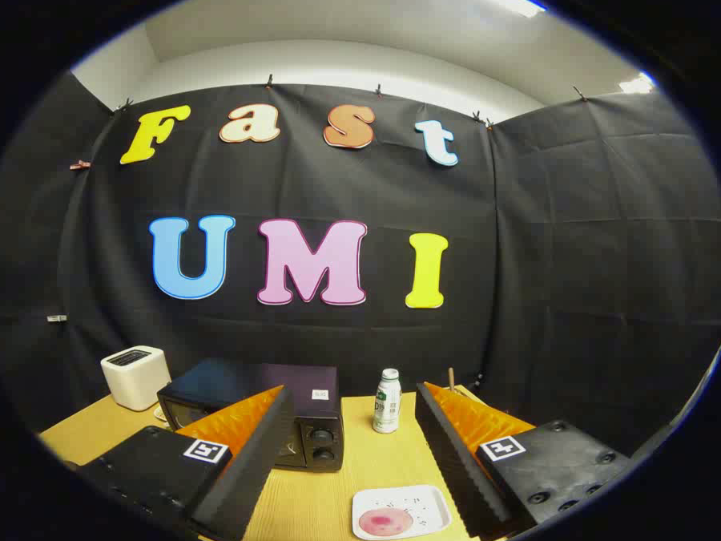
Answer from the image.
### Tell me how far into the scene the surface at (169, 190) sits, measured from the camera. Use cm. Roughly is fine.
76 cm

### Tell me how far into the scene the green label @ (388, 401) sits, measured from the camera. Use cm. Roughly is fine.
52 cm

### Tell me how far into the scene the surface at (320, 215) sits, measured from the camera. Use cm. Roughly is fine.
89 cm

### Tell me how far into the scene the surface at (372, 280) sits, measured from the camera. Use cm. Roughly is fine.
91 cm

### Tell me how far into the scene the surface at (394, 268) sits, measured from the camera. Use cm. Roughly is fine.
93 cm

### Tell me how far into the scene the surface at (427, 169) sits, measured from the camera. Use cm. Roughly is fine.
100 cm

